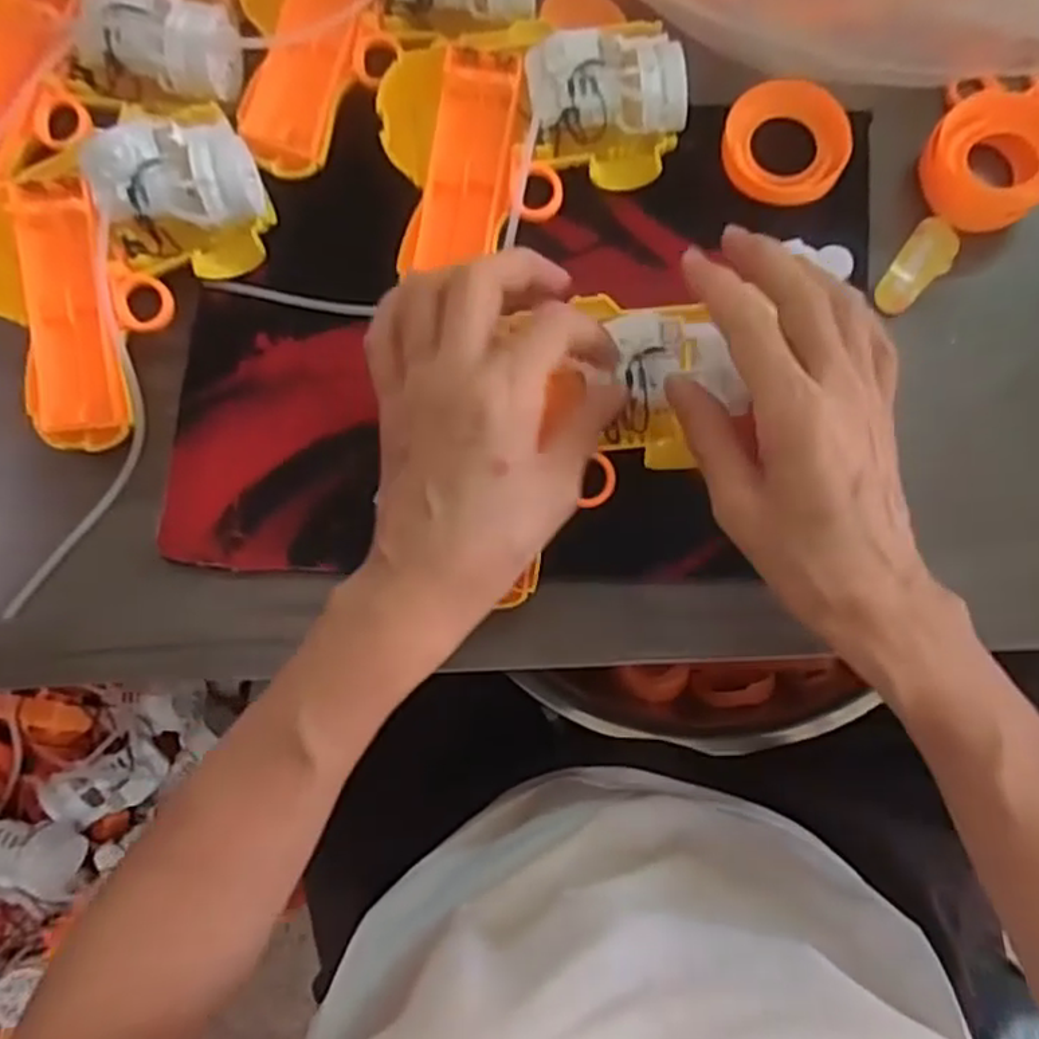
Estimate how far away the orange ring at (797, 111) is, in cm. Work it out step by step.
Edge pixels: (720, 143), (853, 143)
Real span ≈ 6.2 cm
Span in pixels = 853 - 720 = 133 px
Focal length ≈ 840 px
Distance from the camera = focal length × real span / span in pixels = 840 × 6.2 / 133 = 39.2 cm
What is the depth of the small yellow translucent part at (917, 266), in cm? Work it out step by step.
Edge pixels: (949, 225), (885, 316)
Real span ≈ 5.2 cm
Span in pixels = √((949 - 885)² + (316 - 225)²) = 111 px
Distance from the camera = focal length × real span / span in pixels = 840 × 5.2 / 111 = 39.4 cm
